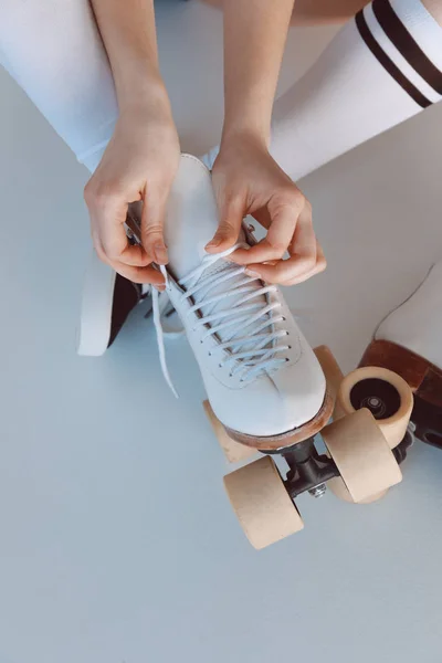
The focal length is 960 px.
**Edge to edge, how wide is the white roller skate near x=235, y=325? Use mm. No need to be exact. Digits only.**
108

